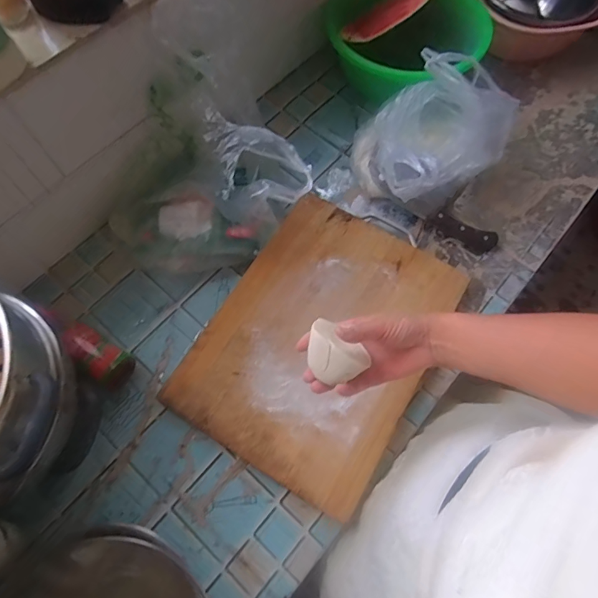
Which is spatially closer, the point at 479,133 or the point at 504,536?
the point at 504,536

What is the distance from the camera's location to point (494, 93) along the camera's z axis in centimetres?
63.5

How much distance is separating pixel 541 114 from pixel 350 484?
0.751 metres

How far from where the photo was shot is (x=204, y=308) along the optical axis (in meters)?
0.668

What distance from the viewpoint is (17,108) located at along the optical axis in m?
0.485

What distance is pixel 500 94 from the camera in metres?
0.646

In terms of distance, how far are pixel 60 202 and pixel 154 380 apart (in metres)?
0.303

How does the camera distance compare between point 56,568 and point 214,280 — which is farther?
point 214,280

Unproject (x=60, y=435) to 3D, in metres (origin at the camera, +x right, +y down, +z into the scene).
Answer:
(-0.255, 0.146, 0.466)

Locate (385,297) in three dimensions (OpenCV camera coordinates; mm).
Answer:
(129, -2, 647)

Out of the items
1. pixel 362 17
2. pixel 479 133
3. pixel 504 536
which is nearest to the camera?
pixel 504 536

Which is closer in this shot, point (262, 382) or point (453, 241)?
point (262, 382)

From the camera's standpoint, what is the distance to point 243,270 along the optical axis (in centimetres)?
69.1

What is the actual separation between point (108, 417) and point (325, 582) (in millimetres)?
361

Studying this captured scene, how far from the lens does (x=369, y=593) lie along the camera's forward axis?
0.442 meters

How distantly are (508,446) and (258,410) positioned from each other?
317 mm

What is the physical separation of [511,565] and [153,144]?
0.637m

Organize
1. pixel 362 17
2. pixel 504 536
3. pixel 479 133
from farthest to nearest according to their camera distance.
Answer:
pixel 362 17 > pixel 479 133 > pixel 504 536

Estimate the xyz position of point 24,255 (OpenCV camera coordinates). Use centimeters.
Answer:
(-41.5, -6.5, 65.6)

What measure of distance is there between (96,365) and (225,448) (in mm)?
203

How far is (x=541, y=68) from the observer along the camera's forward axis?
33.57 inches

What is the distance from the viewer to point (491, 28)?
30.02 inches

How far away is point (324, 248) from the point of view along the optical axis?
0.671m
